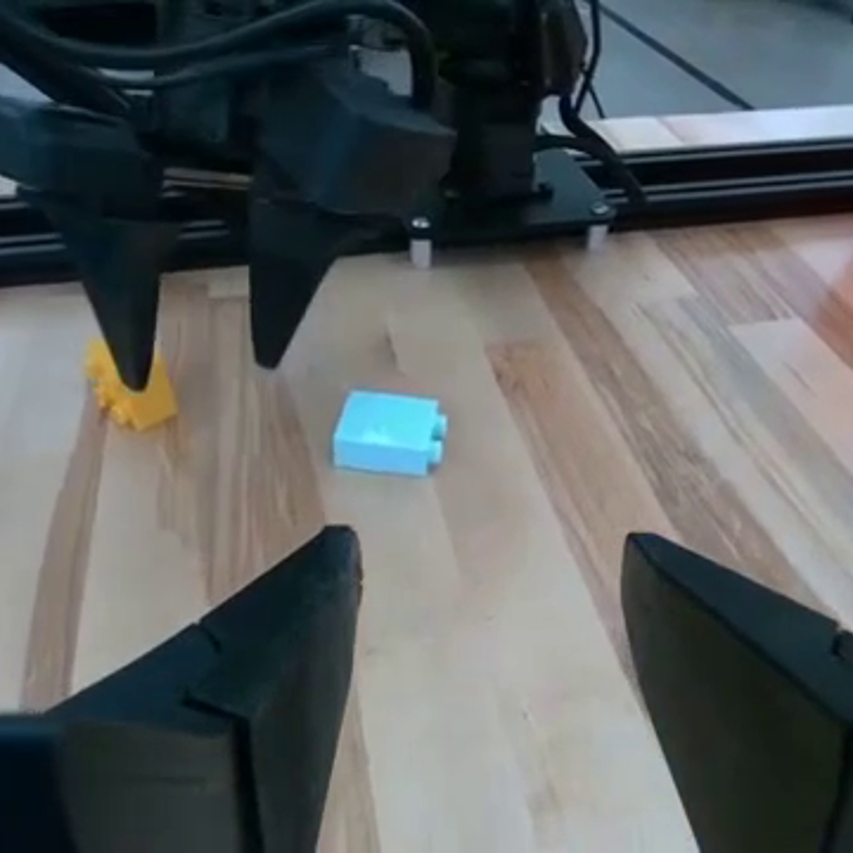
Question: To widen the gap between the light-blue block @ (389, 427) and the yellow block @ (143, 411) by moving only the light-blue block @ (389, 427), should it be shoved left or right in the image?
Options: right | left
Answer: right

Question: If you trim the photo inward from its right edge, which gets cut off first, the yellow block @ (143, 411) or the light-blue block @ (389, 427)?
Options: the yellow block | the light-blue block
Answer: the light-blue block

